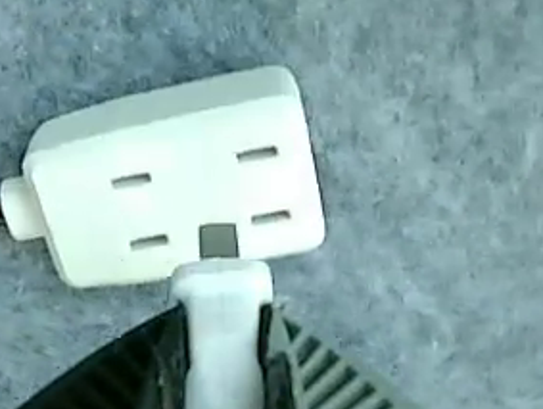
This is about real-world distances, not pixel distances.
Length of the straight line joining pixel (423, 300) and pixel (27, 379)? ~3.4 inches
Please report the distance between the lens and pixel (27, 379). About 7.1 inches from the camera.
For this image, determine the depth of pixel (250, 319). 5.1 inches, roughly.
